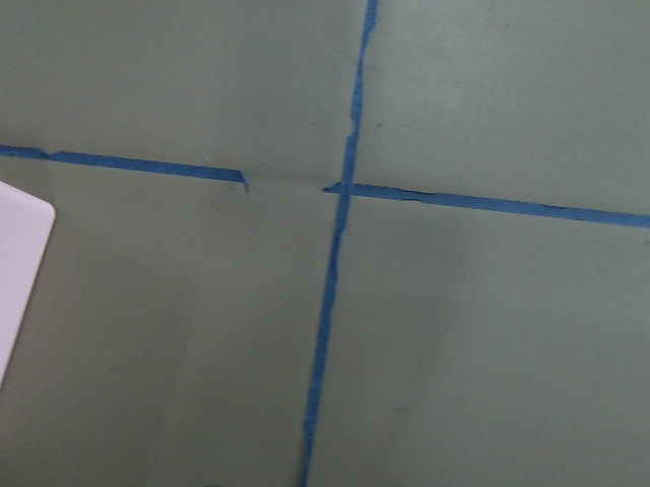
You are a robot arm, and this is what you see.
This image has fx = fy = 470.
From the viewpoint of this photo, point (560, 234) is 15 inches away.
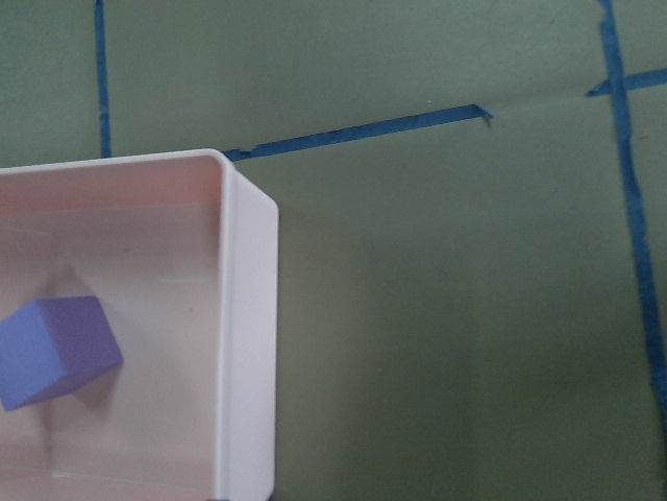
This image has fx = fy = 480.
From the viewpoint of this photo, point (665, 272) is 12 inches away.
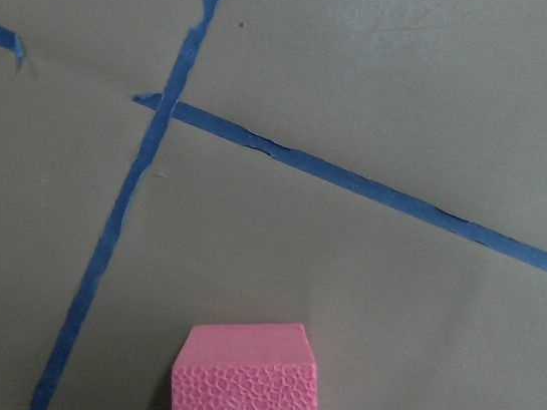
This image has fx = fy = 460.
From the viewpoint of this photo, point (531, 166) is 10 inches away.
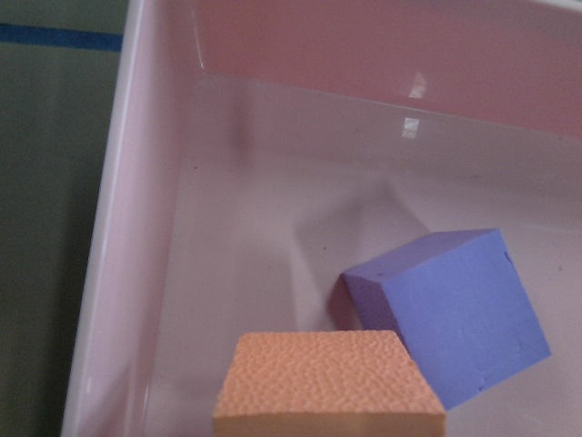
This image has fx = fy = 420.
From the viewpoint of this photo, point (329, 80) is 9 inches away.
